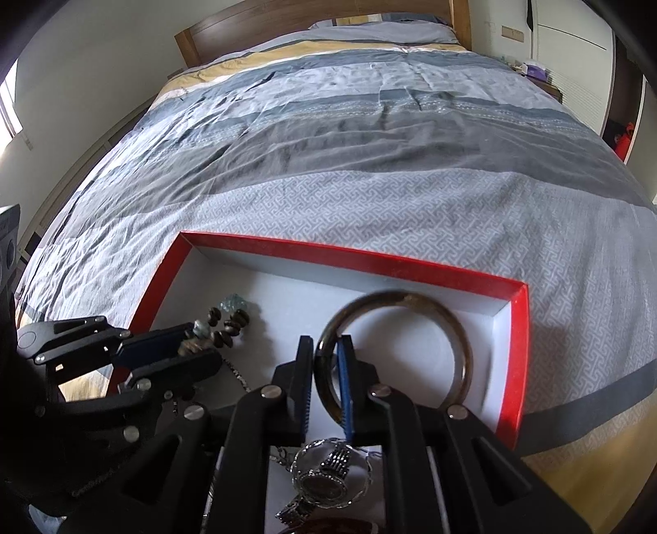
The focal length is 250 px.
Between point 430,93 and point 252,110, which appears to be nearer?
point 430,93

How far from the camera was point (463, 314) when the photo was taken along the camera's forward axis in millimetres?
115

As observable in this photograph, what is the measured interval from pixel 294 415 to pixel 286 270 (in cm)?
8.8

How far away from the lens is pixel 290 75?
53.8 centimetres

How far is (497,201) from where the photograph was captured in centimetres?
14.9

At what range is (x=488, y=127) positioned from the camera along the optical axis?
21.9 centimetres

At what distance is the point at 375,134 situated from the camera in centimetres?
23.4

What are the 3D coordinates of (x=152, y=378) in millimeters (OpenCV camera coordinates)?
(-79, 47, 90)

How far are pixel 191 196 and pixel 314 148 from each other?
0.481 ft

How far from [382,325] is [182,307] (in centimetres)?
13.4

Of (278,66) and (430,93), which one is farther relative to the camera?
(278,66)

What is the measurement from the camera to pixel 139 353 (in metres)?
0.106

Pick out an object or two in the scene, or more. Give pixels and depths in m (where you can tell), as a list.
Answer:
- dark brown bangle (464, 349)
- silver watch (329, 481): 0.083 m

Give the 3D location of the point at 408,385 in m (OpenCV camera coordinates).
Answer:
(0.040, 0.052, 0.108)

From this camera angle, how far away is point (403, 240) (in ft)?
0.488

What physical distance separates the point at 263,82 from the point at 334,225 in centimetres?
68.7

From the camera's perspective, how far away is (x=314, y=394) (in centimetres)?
11.7

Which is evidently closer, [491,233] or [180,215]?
[491,233]
